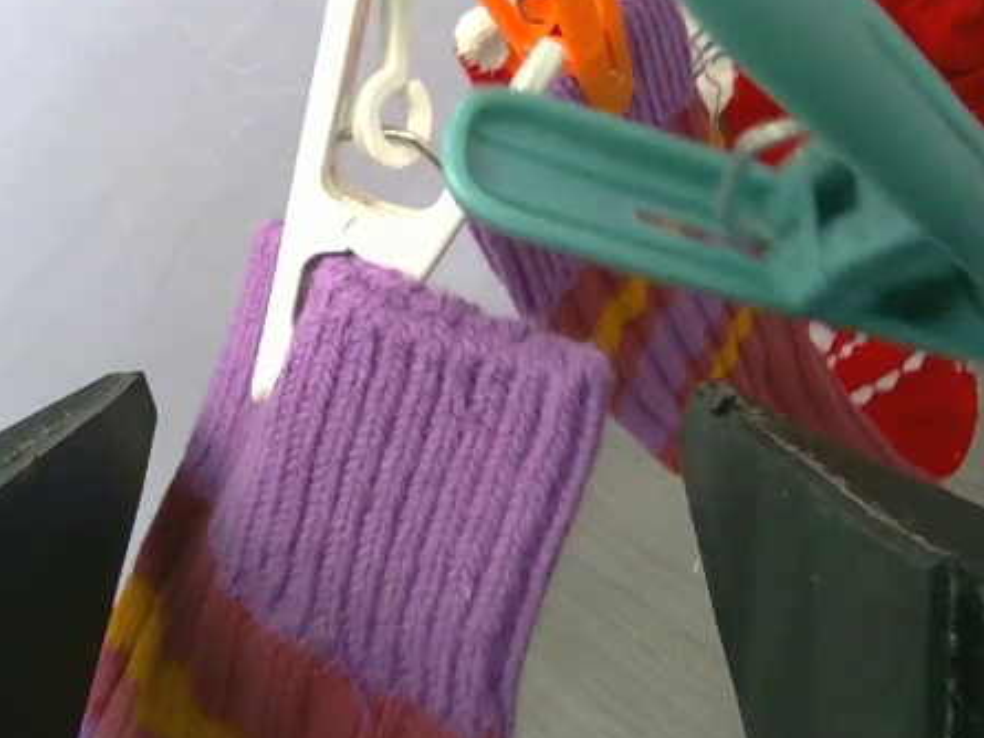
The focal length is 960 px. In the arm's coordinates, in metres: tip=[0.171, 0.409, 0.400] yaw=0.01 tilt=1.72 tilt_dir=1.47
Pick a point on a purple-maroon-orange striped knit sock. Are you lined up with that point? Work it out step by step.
Purple-maroon-orange striped knit sock: at (330, 602)
Going straight down, the gripper lands: below the picture
Gap right in the picture ≈ -0.004 m
Gap up in the picture ≈ -0.038 m (as if seen from straight overhead; perspective puts the point's pixel above the landing spot)
Picture right, in the arm's axes = (cos(yaw), sin(yaw)) = (cos(0.01), sin(0.01)) = (1.000, 0.010)
Picture up, in the arm's axes = (-sin(yaw), cos(yaw)) = (-0.010, 1.000)
Move = gap right × picture right + gap up × picture up = -0.004 × (1.000, 0.010) + (-0.038) × (-0.010, 1.000) = (-0.004, -0.038) m
Target = tip + move = (0.171, 0.409) + (-0.004, -0.038) = (0.167, 0.371) m
Length of the move = √((-0.004)² + (-0.038)²) = 0.038 m
Lined up (within 0.02 m)? 0.038 ≥ 0.02, so no
